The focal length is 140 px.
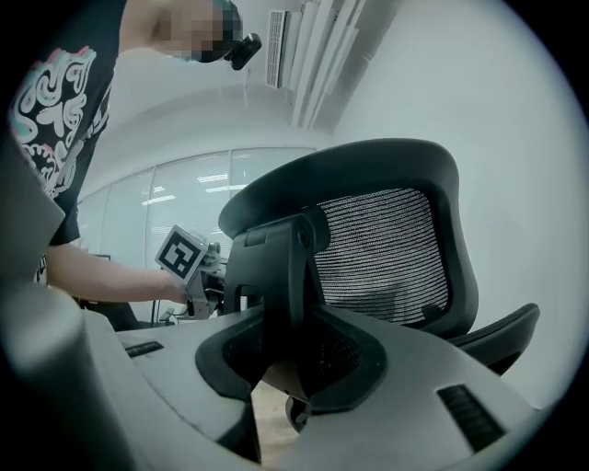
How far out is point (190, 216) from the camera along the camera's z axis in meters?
1.300

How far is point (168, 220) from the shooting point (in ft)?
4.099

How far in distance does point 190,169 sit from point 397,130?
211.3 centimetres

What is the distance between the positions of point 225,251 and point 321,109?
2.371 m

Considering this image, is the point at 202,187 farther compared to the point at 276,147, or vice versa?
the point at 276,147

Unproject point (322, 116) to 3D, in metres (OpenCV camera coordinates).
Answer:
(0.411, -1.819, 1.729)

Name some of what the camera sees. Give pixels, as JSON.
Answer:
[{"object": "back support", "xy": [275, 268]}]

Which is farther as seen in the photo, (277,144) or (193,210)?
(277,144)

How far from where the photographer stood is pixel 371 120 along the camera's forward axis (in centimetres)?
97.3

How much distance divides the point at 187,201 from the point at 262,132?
1.271m

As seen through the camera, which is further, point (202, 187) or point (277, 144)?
point (277, 144)

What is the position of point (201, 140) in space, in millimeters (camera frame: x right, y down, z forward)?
(-1241, -1246, 1408)

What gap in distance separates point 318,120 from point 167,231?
2.516m

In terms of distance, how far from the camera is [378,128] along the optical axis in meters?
0.923

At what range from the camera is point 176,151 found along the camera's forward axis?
1.337 meters

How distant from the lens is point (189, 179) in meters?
1.343

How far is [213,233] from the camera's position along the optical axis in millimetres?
1319

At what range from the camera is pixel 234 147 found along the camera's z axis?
1471mm
